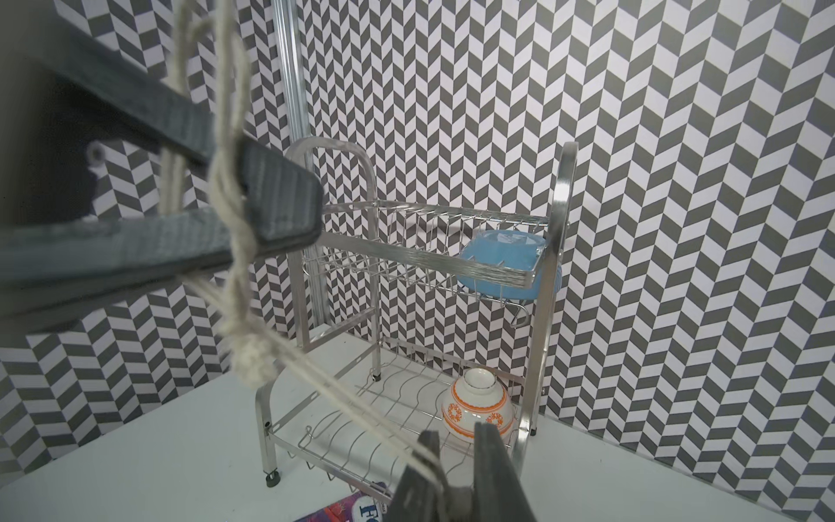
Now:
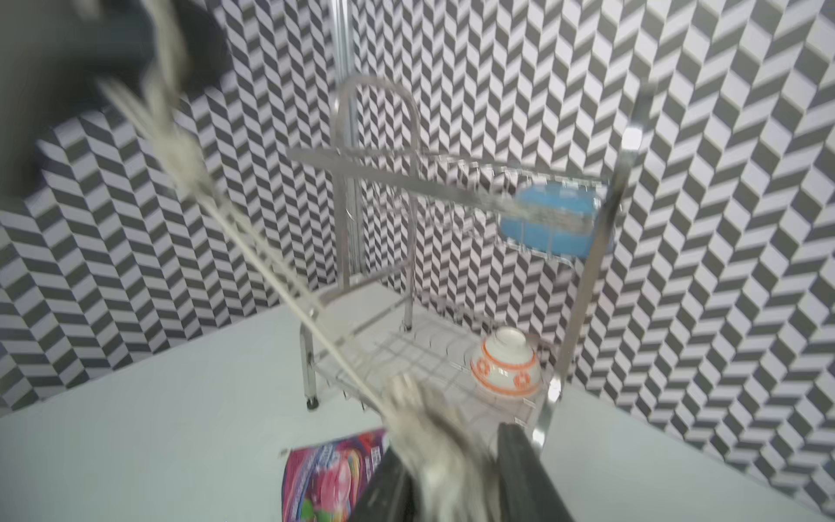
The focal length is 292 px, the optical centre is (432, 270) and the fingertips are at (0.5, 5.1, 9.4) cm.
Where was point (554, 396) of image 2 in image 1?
[522, 437]
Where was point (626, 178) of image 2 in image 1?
[562, 223]
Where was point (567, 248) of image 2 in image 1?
[516, 294]
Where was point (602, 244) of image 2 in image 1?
[550, 284]
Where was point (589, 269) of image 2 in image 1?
[542, 308]
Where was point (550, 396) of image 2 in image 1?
[520, 433]
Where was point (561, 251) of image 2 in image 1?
[512, 297]
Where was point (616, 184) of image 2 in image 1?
[554, 230]
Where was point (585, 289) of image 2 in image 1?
[540, 326]
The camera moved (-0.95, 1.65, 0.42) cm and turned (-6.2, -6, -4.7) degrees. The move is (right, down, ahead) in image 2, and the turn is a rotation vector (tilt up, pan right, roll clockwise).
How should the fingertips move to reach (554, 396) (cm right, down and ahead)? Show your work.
Same point in image 1: (522, 437)
Lens distortion: small, but non-square pixels can throw off triangulation
Estimated depth ≈ 29.2 cm
Right of the camera ≈ 12.1 cm
Down from the camera ≈ 11.8 cm
Offset = (right, down, depth) - fingertips = (12.1, 11.8, 29.2) - (0.5, 5.1, 9.4) = (11.6, 6.7, 19.8) cm
Would the fingertips close on that exact spot? no
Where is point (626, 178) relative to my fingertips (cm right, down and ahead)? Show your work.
Same point in image 1: (562, 223)
Lens distortion: small, but non-square pixels can throw off triangulation
Estimated depth ≈ 21.2 cm
Right of the camera ≈ 14.0 cm
Down from the camera ≈ -6.2 cm
Offset = (right, down, depth) - fingertips = (14.0, -6.2, 21.2) - (0.5, 5.1, 9.4) = (13.5, -11.3, 11.8) cm
Would the fingertips close on that exact spot? no
